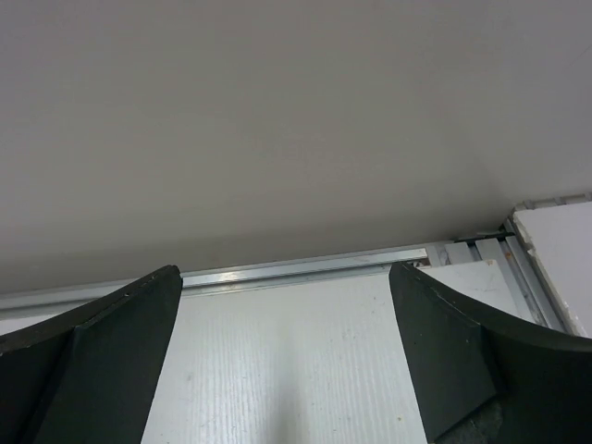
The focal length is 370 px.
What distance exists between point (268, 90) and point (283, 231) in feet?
0.481

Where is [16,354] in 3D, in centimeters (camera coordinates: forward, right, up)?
(6.5, -5.1, -2.3)

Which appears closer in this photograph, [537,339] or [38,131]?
[537,339]

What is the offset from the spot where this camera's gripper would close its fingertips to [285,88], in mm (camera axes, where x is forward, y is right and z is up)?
(72, -2, 102)

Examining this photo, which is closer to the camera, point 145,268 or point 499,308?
point 499,308

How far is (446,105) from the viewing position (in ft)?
0.812

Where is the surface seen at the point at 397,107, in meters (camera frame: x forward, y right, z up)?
(0.244, 0.066, 0.078)

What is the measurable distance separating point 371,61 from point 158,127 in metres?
0.138

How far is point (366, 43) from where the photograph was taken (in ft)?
0.670

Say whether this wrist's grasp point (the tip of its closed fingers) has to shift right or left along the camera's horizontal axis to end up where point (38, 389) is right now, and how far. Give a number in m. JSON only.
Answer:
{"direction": "left", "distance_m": 0.044}

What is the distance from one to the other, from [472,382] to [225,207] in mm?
251

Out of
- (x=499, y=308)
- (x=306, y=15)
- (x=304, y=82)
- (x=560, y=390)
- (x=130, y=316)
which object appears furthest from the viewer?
(x=499, y=308)

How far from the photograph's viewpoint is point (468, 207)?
1.144 ft

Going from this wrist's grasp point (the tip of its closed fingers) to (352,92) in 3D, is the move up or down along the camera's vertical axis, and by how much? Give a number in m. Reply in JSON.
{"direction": "up", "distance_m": 0.103}

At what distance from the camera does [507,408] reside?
0.067 meters

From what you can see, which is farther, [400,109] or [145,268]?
[145,268]

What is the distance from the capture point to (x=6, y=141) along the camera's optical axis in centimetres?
22.7

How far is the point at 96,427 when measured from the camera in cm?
8.8

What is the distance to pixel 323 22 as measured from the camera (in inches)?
7.56

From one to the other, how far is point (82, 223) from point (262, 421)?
211 mm

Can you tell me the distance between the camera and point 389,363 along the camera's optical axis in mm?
266

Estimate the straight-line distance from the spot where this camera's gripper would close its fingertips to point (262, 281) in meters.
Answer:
0.170

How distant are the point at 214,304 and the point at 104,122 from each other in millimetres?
157

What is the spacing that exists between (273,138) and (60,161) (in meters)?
0.145

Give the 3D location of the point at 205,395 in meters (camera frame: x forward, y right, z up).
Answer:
(0.262, -0.066, -0.123)

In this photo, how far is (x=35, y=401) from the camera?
2.69 inches

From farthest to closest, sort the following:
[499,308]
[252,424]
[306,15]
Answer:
[499,308], [252,424], [306,15]
